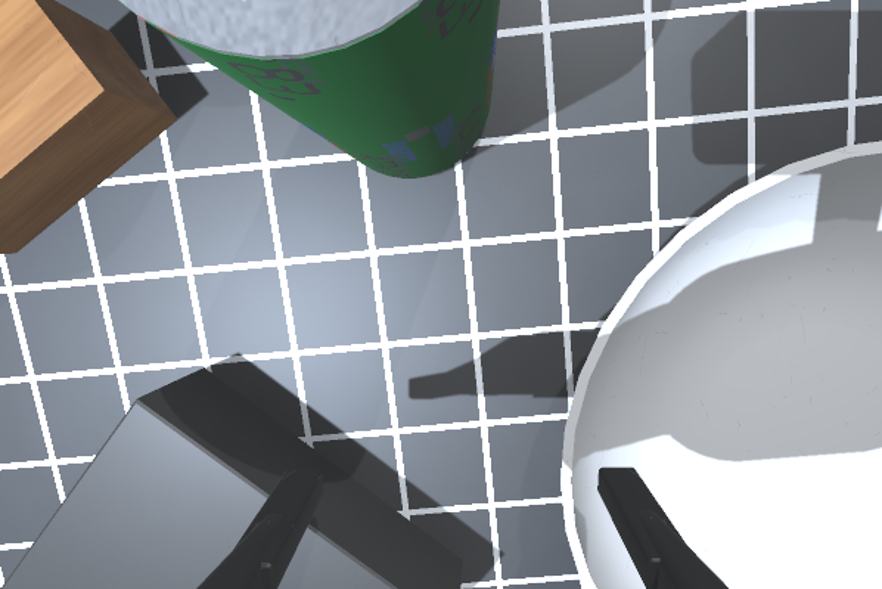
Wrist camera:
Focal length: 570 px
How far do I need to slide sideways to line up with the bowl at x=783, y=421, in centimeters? right 11.3 centimeters
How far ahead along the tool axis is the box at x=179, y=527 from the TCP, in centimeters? 2.2 centimeters
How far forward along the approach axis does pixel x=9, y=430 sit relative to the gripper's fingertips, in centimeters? 6.8 centimeters
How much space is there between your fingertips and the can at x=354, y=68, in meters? 0.100 meters
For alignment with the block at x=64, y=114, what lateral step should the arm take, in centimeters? left 10.5 centimeters
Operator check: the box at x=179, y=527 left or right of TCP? left
